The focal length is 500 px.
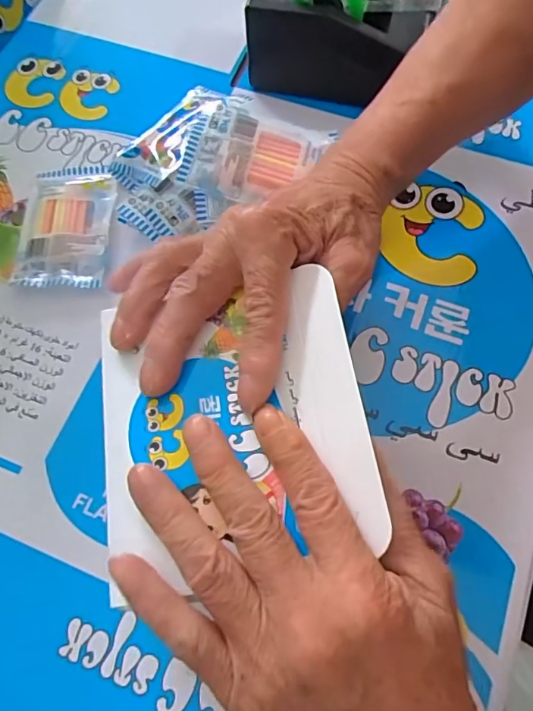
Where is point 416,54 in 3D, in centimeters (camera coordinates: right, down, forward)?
(8.8, -17.6, 28.3)

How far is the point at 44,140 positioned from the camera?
0.391 metres

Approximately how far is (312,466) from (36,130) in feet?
1.173

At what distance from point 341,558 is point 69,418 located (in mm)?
203

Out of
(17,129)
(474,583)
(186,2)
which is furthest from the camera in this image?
(186,2)

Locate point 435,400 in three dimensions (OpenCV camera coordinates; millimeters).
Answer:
(105, 28, 309)

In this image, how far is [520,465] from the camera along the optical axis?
11.60 inches

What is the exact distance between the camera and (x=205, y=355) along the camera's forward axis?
9.62 inches

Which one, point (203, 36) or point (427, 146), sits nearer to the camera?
point (427, 146)

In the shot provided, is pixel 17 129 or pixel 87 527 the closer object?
pixel 87 527

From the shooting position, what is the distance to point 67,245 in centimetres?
34.7

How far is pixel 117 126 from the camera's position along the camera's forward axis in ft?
1.295

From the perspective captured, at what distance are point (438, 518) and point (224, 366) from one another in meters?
0.154

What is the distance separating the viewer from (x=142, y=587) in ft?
0.632

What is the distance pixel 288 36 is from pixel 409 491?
329mm

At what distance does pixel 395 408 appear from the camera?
1.015 feet

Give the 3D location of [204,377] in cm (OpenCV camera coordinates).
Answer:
(-3.0, 1.0, 24.0)

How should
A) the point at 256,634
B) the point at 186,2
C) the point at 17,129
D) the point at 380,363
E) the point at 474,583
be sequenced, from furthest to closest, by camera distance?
1. the point at 186,2
2. the point at 17,129
3. the point at 380,363
4. the point at 474,583
5. the point at 256,634

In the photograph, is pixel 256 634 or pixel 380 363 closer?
pixel 256 634

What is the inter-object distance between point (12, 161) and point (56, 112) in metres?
0.055

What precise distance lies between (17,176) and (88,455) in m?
0.228

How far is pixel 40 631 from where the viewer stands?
275 mm

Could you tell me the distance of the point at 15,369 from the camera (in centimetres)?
32.8
